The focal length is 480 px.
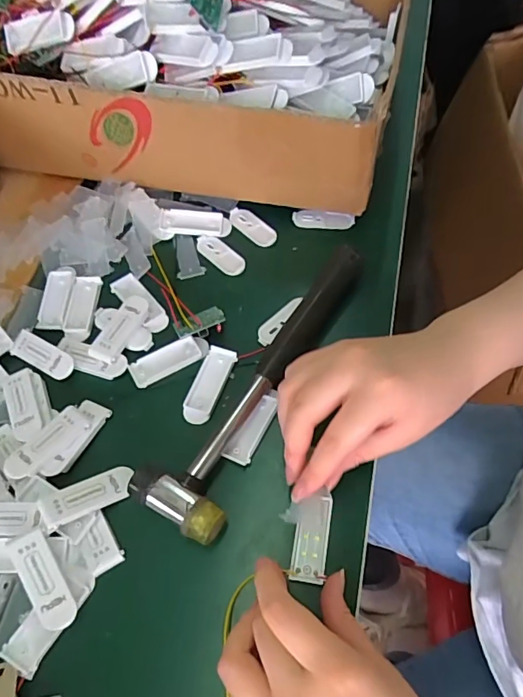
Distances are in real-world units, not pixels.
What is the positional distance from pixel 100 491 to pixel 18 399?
9.2 cm

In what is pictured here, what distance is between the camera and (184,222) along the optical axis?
417mm

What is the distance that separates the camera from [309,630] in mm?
206

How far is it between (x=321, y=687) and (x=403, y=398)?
0.141m

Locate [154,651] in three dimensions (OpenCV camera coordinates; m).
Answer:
(-0.060, 0.171, 0.252)

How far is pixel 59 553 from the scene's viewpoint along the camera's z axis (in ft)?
0.897

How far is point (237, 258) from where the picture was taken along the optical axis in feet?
1.308

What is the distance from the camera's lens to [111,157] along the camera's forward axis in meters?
0.419

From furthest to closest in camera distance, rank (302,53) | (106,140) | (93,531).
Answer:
1. (106,140)
2. (302,53)
3. (93,531)

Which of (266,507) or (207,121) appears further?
(207,121)

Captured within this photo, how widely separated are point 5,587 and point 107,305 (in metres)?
0.205

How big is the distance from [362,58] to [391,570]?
1.869 ft

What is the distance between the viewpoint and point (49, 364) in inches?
13.67

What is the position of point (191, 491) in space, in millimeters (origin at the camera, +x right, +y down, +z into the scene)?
(-42, 87, 281)

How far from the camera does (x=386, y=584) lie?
60.7 centimetres

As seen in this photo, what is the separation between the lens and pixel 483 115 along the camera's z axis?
1.098 meters

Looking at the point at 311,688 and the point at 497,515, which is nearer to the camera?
the point at 311,688

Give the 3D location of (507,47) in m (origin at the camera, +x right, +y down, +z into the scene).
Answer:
(0.455, -0.544, 0.955)

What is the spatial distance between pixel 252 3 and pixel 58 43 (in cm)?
15.2

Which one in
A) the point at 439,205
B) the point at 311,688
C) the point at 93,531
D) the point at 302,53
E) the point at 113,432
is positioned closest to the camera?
the point at 311,688

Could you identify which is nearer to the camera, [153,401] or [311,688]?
[311,688]

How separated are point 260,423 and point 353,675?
0.159 metres

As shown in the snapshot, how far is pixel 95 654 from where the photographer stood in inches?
9.80
